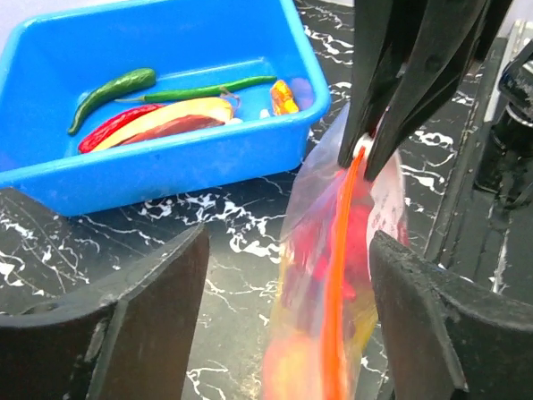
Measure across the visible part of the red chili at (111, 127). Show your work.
Real size ≈ 11.9 cm
Endpoints: (77, 148), (151, 103)
Size in the image = sqrt((151 - 77)^2 + (148 - 103)^2) = 87 px
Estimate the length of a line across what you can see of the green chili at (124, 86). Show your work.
Real size ≈ 14.1 cm
Endpoints: (73, 119), (152, 69)
Size in the image = sqrt((152 - 73)^2 + (119 - 69)^2) = 93 px
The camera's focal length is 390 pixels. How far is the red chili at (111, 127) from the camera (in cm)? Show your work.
Depth = focal length * real size / size in the image = 390 * 11.9 / 87 = 53.3 cm
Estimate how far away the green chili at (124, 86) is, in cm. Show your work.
Depth = focal length * real size / size in the image = 390 * 14.1 / 93 = 59.1 cm
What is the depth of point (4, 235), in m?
0.488
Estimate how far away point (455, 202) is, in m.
0.483
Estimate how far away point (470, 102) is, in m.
0.579
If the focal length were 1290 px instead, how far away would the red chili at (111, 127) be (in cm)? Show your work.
Depth = focal length * real size / size in the image = 1290 * 11.9 / 87 = 176.4 cm
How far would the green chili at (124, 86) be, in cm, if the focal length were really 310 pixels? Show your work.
Depth = focal length * real size / size in the image = 310 * 14.1 / 93 = 47.0 cm
